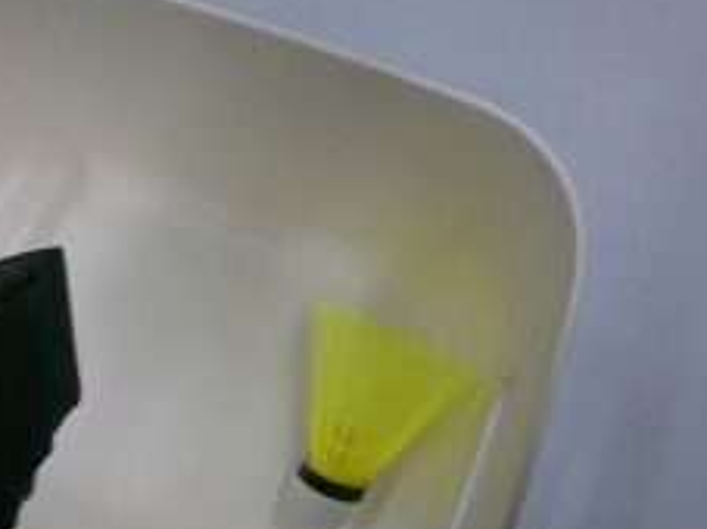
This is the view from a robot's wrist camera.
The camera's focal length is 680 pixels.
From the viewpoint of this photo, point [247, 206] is 306 mm away.
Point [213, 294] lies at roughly 300 mm from the camera.
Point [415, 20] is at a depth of 333 mm.
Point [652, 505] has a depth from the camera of 267 mm.
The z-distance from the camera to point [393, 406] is 269 mm.
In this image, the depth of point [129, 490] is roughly 279 mm.
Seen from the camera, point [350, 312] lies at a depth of 291 mm.
